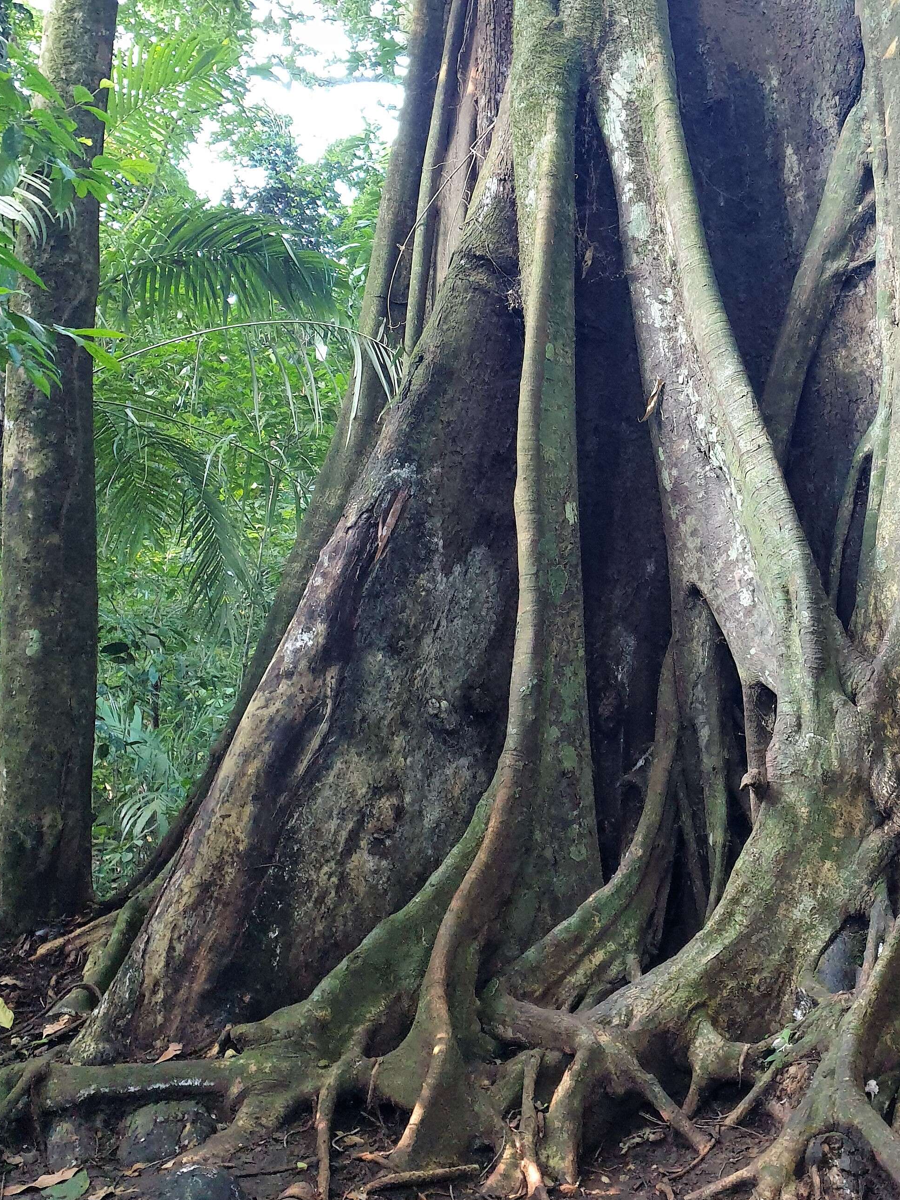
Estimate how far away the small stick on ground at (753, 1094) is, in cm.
278.5
